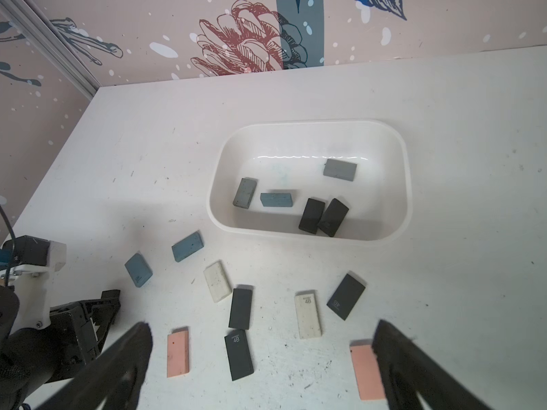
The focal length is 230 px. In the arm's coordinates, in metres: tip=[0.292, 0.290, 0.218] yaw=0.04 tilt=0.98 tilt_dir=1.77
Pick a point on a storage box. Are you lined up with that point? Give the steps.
Storage box: at (403, 169)
Spot straight below the gripper: (299, 338)
Error right in the image ~ 0.137 m
Error up in the image ~ 0.163 m
Image right, in the arm's axes = (cos(yaw), sin(yaw)) = (cos(0.04), sin(0.04)) = (0.999, 0.040)
Image up, in the arm's axes = (-sin(yaw), cos(yaw)) = (-0.040, 0.999)
Move = error right * image right + error up * image up = 0.137 * (0.999, 0.040) + 0.163 * (-0.040, 0.999) = (0.130, 0.168) m
New position = tip + move = (0.292, 0.290) + (0.130, 0.168) = (0.422, 0.458) m
Length of the move = sqrt(0.130**2 + 0.168**2) = 0.212 m
Lined up (within 0.02 m)? 0.212 >= 0.02, so no
